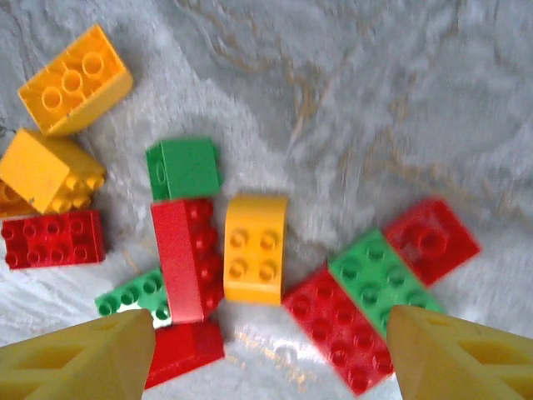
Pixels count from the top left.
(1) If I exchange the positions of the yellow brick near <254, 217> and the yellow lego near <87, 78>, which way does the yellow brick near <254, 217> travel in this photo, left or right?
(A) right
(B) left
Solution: B
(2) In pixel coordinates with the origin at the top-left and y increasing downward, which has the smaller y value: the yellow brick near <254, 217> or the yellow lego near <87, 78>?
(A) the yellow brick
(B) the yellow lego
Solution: B
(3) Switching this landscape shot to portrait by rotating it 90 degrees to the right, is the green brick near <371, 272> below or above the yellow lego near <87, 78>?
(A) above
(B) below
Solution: B
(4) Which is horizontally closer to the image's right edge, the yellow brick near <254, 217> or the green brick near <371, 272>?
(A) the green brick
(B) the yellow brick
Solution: A
